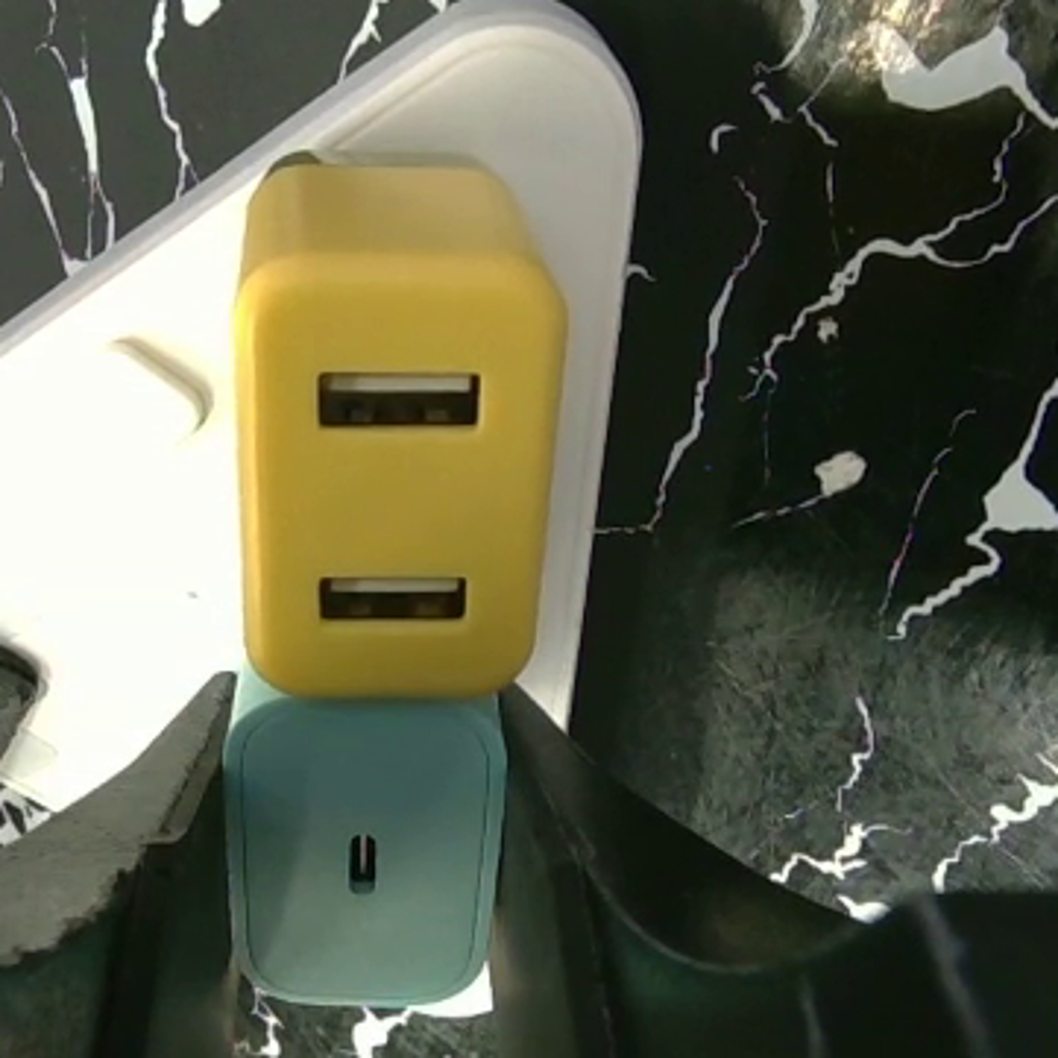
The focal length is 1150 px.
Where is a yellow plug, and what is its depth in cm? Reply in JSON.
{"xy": [400, 320], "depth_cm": 8.8}
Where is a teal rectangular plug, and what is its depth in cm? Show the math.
Location: (367, 804)
Opposite edges: (229, 833), (497, 859)
Apparent span = √((497 − 229)² + (859 − 833)²) = 269 px
True span ≈ 2.7 cm
Depth = focal length × true span / apparent span = 1150 × 2.7 / 269 = 11.5 cm
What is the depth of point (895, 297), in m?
0.134
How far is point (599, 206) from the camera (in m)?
0.123
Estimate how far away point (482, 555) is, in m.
0.097
